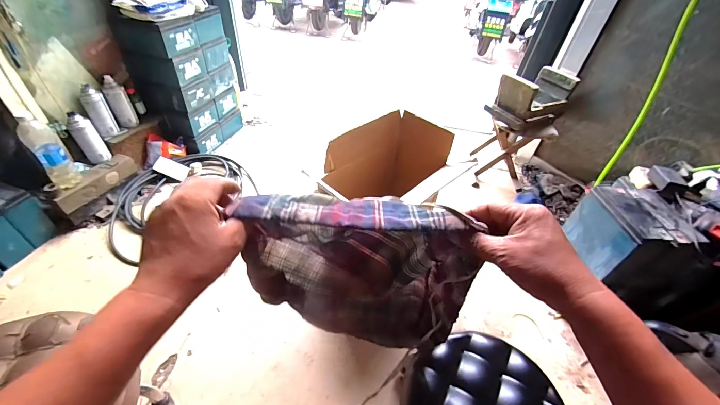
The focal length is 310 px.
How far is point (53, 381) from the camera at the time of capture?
22.0 cm

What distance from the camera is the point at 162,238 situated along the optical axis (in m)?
0.293

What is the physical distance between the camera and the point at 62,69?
93.3 cm

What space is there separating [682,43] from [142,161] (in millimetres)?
1782

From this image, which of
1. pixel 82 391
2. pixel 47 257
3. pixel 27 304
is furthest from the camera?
pixel 47 257

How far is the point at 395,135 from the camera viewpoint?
875 mm

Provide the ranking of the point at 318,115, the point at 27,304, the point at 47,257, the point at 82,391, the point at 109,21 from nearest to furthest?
1. the point at 82,391
2. the point at 27,304
3. the point at 47,257
4. the point at 109,21
5. the point at 318,115

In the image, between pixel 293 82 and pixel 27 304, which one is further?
pixel 293 82

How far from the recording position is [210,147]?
1317 mm

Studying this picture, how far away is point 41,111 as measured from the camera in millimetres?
895

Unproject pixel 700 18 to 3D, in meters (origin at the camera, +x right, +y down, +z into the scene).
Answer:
(0.926, -0.500, 0.855)

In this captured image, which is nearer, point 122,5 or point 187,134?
point 122,5

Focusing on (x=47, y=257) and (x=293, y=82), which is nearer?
(x=47, y=257)

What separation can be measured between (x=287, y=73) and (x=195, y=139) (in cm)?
132.1

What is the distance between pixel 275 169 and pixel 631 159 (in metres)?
1.313

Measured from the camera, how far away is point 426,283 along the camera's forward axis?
0.568 meters

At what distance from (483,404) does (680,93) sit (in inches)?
42.57

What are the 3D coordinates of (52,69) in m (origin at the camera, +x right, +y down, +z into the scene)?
(-0.886, -0.383, 0.907)

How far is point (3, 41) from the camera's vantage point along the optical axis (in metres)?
0.786

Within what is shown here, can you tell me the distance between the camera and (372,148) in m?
0.841

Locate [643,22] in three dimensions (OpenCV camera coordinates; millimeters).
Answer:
(850, -539, 943)

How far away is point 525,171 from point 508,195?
0.690 ft

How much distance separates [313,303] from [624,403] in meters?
0.471
